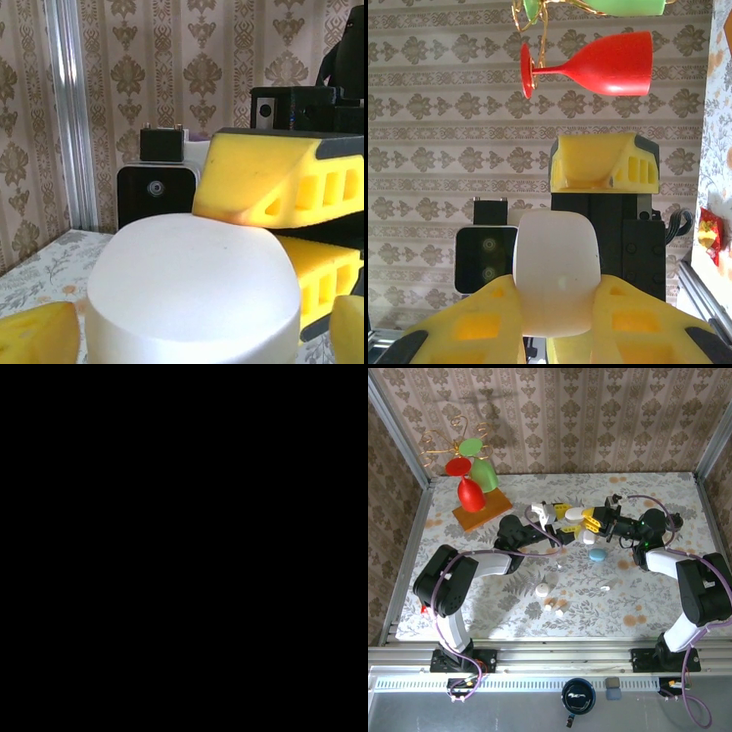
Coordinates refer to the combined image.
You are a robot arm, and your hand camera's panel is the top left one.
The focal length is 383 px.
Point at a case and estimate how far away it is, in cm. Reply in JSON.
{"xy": [191, 299], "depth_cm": 6.3}
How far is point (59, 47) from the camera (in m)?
0.69
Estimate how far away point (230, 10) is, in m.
0.61
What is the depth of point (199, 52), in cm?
64.4
